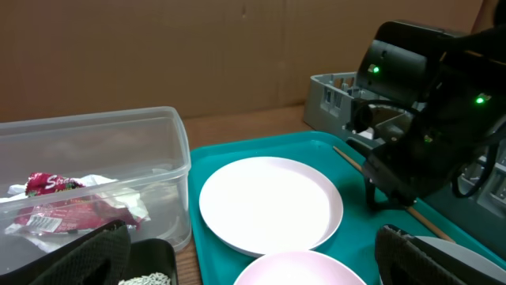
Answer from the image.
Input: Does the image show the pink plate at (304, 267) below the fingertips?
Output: Yes.
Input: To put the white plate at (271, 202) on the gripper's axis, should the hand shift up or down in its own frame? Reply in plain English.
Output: In the gripper frame, the vertical direction toward the white plate at (271, 202) is down.
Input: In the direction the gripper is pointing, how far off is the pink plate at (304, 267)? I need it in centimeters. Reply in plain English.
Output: The fingertips would draw level with the pink plate at (304, 267) after a forward move of 8.9 centimeters.
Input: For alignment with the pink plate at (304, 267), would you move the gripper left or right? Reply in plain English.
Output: The side of the gripper that the pink plate at (304, 267) is on is the right.
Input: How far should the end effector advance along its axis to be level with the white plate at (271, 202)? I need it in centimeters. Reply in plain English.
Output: The remaining forward travel before the fingers are even with the white plate at (271, 202) is 21.3 centimeters.
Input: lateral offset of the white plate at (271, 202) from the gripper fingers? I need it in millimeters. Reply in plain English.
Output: For the fingers to line up with the white plate at (271, 202), the hand should shift 25 millimeters right.
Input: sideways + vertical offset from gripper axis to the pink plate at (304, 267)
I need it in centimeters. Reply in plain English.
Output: To line the gripper up with the pink plate at (304, 267) in its own frame, it should move 4.7 centimeters right and 13.3 centimeters down.
